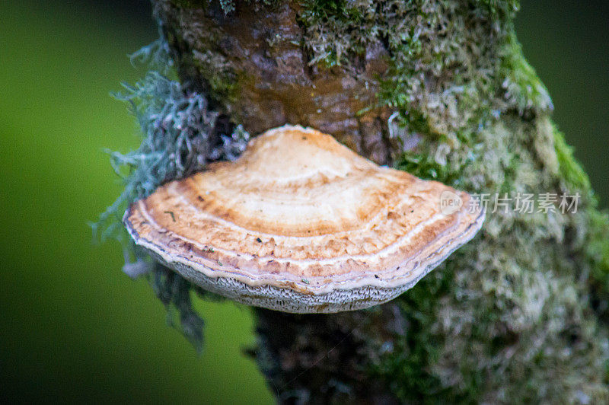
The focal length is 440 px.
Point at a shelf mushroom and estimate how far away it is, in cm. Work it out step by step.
Pixel: (303, 225)
Endpoints: (123, 219), (479, 225)
Size in the image = √((479 − 123)² + (225 − 219)²) = 356 px
True size ≈ 10.3 cm
Distance from the camera = focal length × true size / size in the image = 440 × 10.3 / 356 = 12.7 cm
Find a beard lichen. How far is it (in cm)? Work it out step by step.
Pixel: (164, 162)
Endpoints: (164, 41), (169, 322)
Size in the image = √((169 − 164)² + (322 − 41)²) = 281 px
True size ≈ 10.6 cm
Distance from the camera = focal length × true size / size in the image = 440 × 10.6 / 281 = 16.6 cm
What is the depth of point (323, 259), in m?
0.117
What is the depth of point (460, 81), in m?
0.165
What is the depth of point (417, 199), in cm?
13.7
